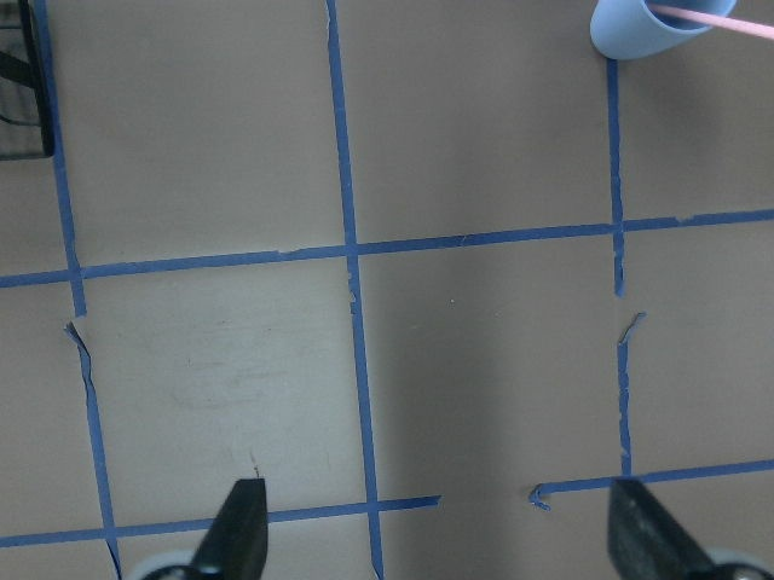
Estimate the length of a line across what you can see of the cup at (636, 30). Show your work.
Physical size ≈ 9.8 cm
Endpoints: (589, 30), (710, 30)
Size in pixels = 710 - 589 = 121 px
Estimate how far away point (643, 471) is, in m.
0.531
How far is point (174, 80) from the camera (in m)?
0.476
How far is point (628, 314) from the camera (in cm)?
51.5
